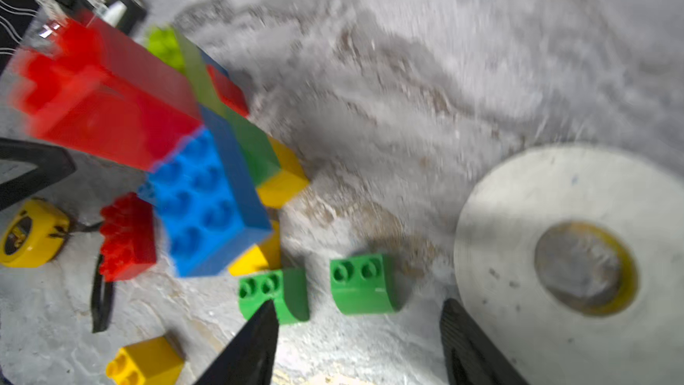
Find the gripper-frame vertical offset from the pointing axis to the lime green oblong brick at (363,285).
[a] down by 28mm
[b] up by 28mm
a
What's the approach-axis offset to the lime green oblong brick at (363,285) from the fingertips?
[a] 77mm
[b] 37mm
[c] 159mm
b
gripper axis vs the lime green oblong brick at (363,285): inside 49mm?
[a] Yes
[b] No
a
